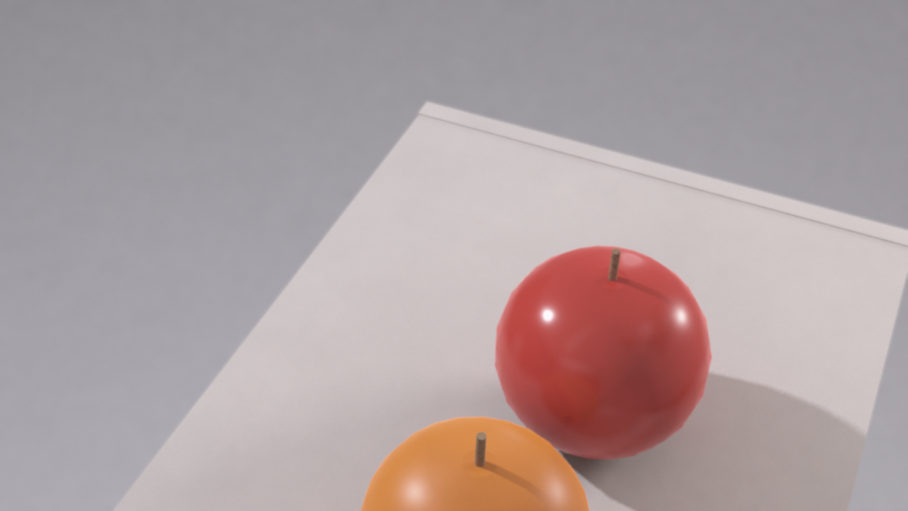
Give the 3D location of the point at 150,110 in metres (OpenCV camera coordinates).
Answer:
(-0.575, -0.274, 2.550)

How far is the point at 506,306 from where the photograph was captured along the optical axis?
1.296 ft

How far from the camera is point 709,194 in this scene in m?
0.506

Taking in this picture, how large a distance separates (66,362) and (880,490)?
121.4 cm

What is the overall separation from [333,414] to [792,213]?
0.632ft

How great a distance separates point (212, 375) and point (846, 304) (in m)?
1.663

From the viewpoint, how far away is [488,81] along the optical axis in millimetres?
2657

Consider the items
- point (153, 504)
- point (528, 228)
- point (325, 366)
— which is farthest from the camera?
point (528, 228)

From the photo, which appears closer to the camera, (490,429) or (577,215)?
(490,429)

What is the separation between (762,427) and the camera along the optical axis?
41.9 cm

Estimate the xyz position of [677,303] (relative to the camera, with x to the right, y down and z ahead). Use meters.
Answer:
(0.063, 0.014, 0.381)

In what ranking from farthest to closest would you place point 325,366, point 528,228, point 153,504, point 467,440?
point 528,228
point 325,366
point 153,504
point 467,440

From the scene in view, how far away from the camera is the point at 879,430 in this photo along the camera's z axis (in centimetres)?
199.5

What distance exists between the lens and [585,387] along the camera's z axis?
0.371 metres

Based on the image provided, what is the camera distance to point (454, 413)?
0.419 metres

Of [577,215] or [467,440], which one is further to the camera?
[577,215]

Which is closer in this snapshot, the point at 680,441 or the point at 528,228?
the point at 680,441

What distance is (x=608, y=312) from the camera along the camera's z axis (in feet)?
1.223

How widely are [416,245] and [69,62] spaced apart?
7.672 feet

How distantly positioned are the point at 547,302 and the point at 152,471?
0.127 meters

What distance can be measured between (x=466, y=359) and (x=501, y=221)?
0.234 ft

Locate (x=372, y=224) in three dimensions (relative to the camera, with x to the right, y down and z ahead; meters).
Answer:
(-0.029, -0.011, 0.487)

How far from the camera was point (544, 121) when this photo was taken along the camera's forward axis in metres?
2.561
